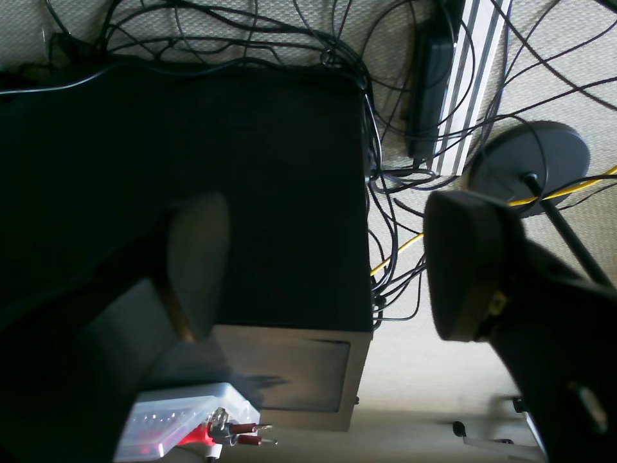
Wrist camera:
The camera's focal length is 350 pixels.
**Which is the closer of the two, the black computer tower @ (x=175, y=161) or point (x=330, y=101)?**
the black computer tower @ (x=175, y=161)

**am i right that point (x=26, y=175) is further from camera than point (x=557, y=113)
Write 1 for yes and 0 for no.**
0

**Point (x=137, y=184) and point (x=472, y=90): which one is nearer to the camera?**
point (x=137, y=184)

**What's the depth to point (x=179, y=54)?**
approximately 60.1 cm

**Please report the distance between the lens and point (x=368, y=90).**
approximately 57.9 cm

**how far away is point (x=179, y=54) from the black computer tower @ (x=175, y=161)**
approximately 31.3 cm

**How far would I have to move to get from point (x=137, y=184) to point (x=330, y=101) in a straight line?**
approximately 27.4 cm

